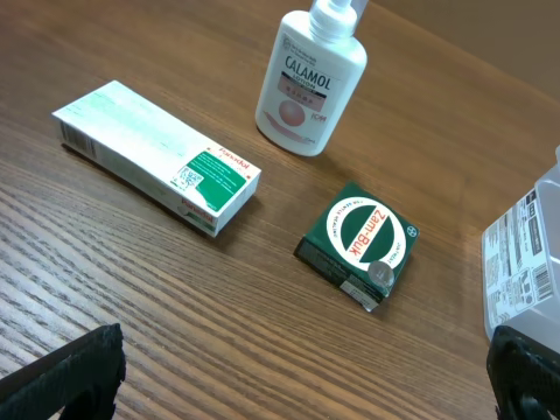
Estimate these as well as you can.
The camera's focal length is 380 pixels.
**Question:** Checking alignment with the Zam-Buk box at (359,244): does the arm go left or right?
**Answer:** Right

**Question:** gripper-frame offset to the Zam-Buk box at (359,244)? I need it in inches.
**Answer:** Right by 1.3 inches; down by 2.1 inches; forward by 5.4 inches

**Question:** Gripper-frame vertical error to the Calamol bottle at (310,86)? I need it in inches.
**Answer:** Up by 1.4 inches

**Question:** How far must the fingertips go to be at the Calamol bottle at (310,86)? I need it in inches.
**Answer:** 7.8 inches

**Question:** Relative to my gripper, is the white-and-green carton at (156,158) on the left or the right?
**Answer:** Left

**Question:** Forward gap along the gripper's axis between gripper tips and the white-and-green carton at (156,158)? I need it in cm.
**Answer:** 14.6 centimetres

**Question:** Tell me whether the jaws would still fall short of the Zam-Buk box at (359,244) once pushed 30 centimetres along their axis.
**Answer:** No

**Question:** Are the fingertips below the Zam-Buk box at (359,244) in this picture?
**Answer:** Yes

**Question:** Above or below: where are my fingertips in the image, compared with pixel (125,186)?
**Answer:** Below

